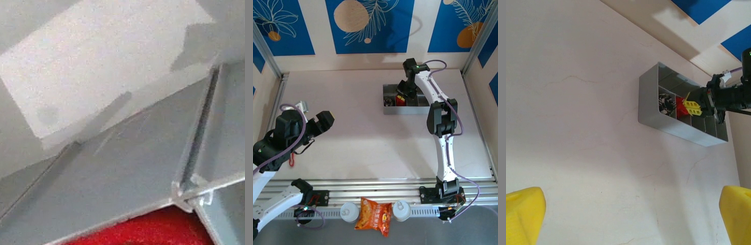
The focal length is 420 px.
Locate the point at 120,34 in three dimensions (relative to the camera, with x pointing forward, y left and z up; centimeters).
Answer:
(14.4, 0.1, 2.9)

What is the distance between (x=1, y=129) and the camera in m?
0.170

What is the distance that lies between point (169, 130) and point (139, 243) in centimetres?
4.0

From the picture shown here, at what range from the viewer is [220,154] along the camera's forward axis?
7.7 centimetres

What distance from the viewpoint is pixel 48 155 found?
168mm

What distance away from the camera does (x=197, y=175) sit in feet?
0.233

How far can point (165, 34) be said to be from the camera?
0.461 ft

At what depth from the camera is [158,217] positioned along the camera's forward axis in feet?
0.251

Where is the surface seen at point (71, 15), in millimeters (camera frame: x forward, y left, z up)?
(147, 17, 36)

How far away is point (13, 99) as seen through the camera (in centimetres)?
16.4

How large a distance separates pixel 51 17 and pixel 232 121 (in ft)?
0.275

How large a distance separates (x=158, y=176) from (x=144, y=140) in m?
0.031

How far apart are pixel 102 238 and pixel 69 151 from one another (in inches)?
3.14

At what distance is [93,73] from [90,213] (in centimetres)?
7.5

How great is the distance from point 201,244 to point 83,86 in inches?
3.62

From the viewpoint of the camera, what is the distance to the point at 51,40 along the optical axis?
15.2 centimetres

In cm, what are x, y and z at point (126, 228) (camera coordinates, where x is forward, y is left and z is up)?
(7.6, -0.1, -1.9)

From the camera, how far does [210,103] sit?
10.9 cm
